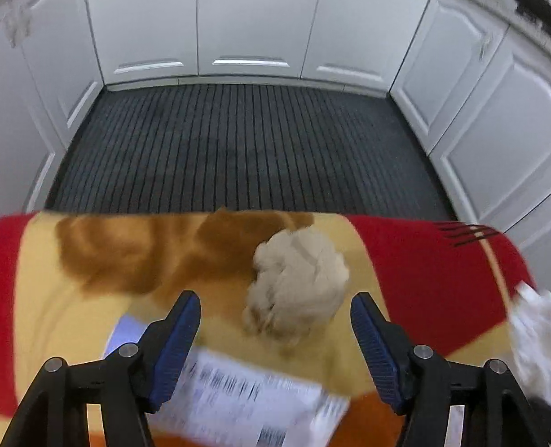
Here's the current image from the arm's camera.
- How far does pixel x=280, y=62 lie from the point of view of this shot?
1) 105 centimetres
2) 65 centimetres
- 1
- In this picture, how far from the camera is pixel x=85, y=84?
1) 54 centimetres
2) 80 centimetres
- 2
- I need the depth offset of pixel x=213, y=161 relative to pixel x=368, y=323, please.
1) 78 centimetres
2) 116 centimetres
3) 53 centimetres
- 1
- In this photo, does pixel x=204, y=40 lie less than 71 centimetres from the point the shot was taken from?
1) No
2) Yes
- 1
